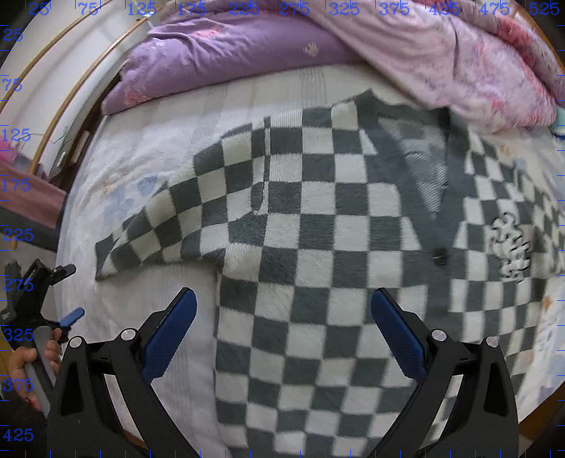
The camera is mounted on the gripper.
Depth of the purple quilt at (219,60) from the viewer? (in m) Approx. 0.393 m.
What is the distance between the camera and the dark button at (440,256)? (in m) Approx. 0.257 m.
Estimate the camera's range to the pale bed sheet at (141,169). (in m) Approx. 0.412 m.
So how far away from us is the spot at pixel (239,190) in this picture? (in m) Approx. 0.341 m.
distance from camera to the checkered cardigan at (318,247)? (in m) Approx. 0.296 m.
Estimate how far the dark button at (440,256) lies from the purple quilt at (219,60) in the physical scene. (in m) Approx. 0.591 m.
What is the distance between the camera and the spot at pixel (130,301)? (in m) Approx. 0.339 m.
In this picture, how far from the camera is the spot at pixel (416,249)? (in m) Approx. 0.269 m.
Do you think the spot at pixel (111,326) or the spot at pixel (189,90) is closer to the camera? The spot at pixel (111,326).
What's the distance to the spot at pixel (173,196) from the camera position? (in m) Approx. 0.323 m.
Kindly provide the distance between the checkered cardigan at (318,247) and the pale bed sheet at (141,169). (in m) Approx. 0.414 m.
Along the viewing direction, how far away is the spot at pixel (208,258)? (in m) Approx. 0.325 m.
